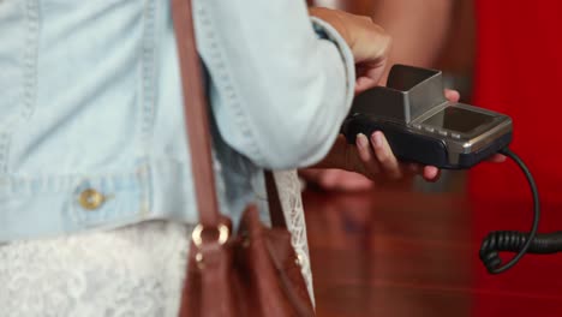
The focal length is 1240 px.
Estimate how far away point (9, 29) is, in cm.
124.7
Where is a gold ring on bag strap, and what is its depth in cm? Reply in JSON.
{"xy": [199, 232], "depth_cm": 123.1}
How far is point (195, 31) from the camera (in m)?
1.214
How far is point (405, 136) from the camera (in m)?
1.536
